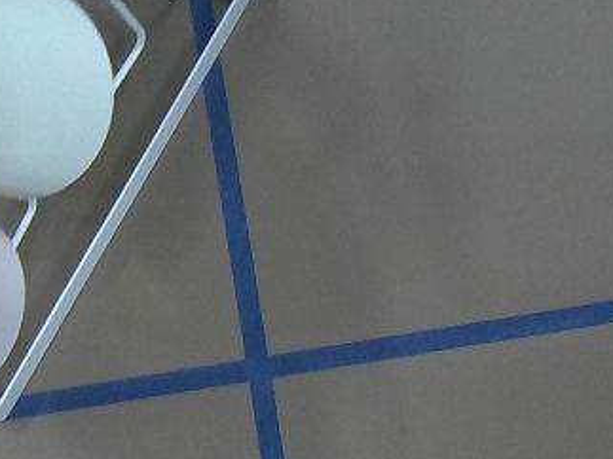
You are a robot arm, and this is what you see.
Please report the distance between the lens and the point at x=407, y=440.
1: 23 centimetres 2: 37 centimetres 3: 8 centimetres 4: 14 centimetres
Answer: 2: 37 centimetres
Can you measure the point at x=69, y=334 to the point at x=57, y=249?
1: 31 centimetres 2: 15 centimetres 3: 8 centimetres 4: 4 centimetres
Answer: 4: 4 centimetres
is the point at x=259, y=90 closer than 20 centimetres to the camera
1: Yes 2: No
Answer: 2: No
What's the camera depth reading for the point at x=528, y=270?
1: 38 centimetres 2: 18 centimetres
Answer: 1: 38 centimetres
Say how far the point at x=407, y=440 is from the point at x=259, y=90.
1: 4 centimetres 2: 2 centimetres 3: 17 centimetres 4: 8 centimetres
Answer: 3: 17 centimetres
